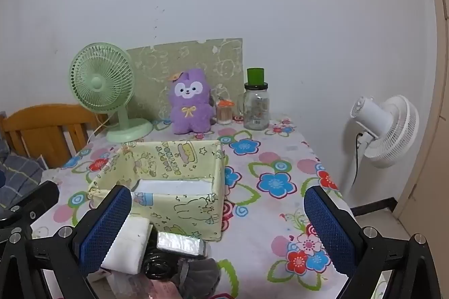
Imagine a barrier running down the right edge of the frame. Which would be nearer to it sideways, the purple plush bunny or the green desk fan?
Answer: The purple plush bunny.
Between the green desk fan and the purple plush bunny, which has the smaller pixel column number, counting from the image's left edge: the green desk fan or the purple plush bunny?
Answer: The green desk fan.
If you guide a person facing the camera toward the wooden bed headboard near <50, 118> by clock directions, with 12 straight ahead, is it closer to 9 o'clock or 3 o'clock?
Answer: 3 o'clock.
